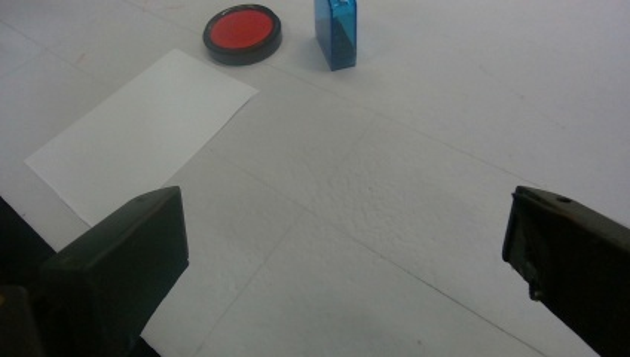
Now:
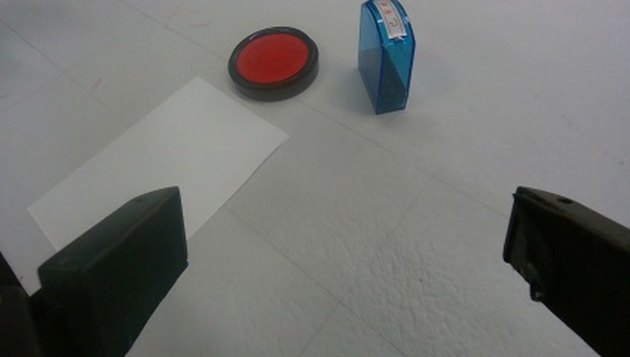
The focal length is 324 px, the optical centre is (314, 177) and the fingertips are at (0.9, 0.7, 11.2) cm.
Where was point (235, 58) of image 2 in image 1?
[209, 29]
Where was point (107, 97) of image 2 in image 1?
[92, 68]
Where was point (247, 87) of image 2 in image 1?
[220, 52]
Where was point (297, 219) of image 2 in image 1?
[267, 152]
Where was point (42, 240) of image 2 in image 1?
[40, 184]
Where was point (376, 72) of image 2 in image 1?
[328, 33]
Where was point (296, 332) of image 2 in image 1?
[270, 233]
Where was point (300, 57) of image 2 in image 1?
[265, 27]
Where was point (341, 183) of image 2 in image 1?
[303, 123]
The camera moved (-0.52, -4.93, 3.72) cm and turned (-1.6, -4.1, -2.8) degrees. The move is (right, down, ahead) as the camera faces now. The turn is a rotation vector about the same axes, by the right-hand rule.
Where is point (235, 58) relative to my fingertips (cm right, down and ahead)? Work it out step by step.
Match in image 1: (209, 29)
Lens distortion: small
Without the rotation = (209, 29) rotated by (1.6, 4.1, 2.8) degrees = (240, 17)
Shift in y = 17 - 58 = -41 px
Pixels from centre = 17 - 177 = -160 px
Depth = (focal length · move down - pixels from centre · move ahead) / shift = (324 · (-4.93) - (-160) · 3.72) / (-41) = (-1597.32 - (-595.2)) / (-41) = -1002.12 / (-41) = 24.4 cm
Right of the camera = (x - centre x) · depth / focal length = (235 - 314) · 24.4 / 324 = -5.9 cm
Down from the camera = (y - centre y) · depth / focal length = (58 - 177) · 24.4 / 324 = -9.0 cm
From the fingertips = (right, down, depth) - fingertips = (-5.9, -9.0, 24.4) - (0.9, 0.7, 11.2) = (-6.8, -9.7, 13.2) cm
Is that point where the fingertips would close? no
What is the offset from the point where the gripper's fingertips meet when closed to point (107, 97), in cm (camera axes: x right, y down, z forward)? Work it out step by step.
Match in image 1: (92, 68)
Lens distortion: small
Without the rotation = (92, 68) rotated by (1.6, 4.1, 2.8) degrees = (128, 53)
Shift in y = 53 - 97 = -44 px
Pixels from centre = 53 - 177 = -124 px
Depth = (focal length · move down - pixels from centre · move ahead) / shift = (324 · (-4.93) - (-124) · 3.72) / (-44) = (-1597.32 - (-461.28)) / (-44) = -1136.04 / (-44) = 25.8 cm
Right of the camera ≈ -16.6 cm
Down from the camera ≈ -6.5 cm
From the fingertips = (right, down, depth) - fingertips = (-16.6, -6.5, 25.8) - (0.9, 0.7, 11.2) = (-17.5, -7.2, 14.6) cm
Is that point where the fingertips would close? no
